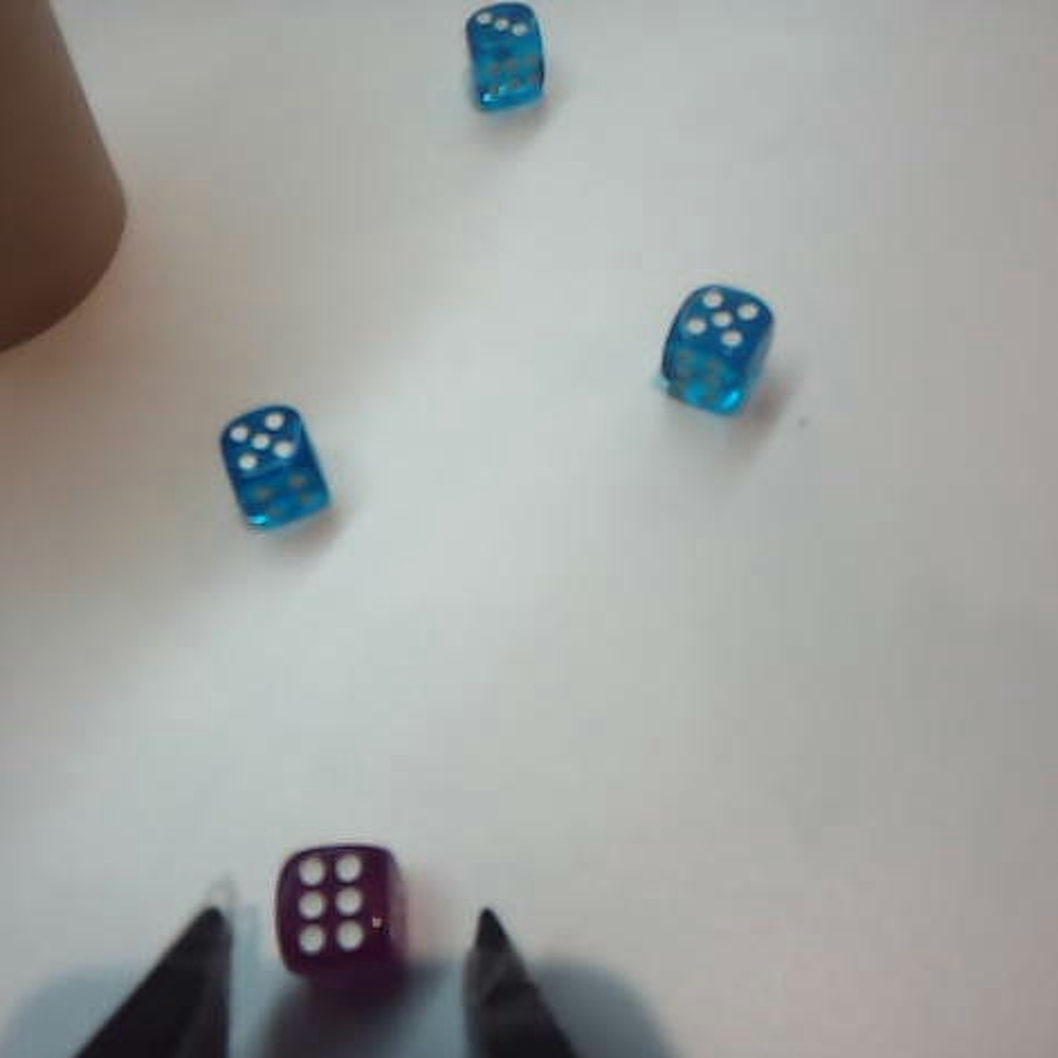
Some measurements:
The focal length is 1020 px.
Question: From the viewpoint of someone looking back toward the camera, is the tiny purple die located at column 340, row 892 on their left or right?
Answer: right

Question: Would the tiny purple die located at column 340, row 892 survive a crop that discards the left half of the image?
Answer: no

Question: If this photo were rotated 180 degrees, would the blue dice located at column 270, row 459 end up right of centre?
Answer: yes

